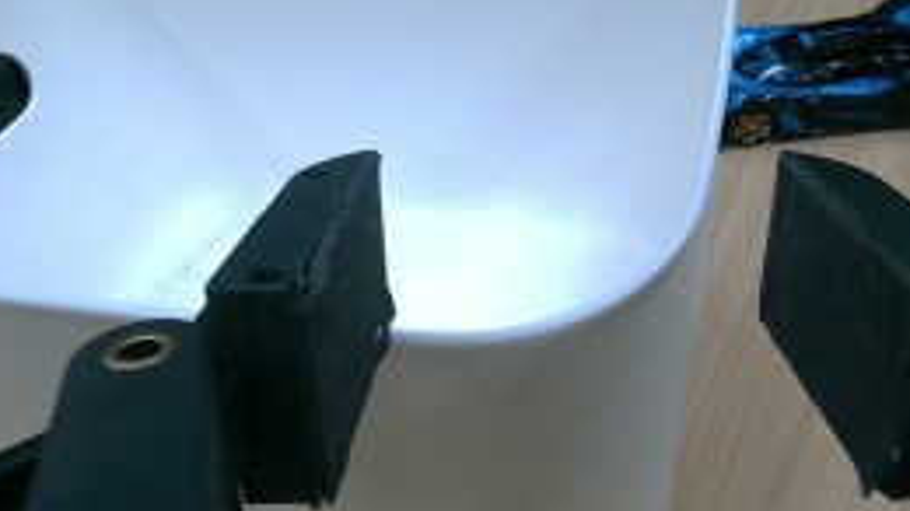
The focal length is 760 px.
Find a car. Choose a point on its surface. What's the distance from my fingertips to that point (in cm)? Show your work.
Where the fingertips would meet: at (565, 205), depth ≈ 10.8 cm
Car: at (824, 78), depth ≈ 34.4 cm
Ahead = object depth - fingertip depth = 34.4 - 10.8 = 23.6 cm
Right of the fingertips ≈ 12.8 cm
Down from the fingertips ≈ -6.8 cm
Distance = √(ahead² + right² + down²) = √(23.6² + 12.8² + (-6.8)²) = 27.7 cm
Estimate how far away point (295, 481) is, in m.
0.081
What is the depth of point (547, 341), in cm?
10.8
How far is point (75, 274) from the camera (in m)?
0.300
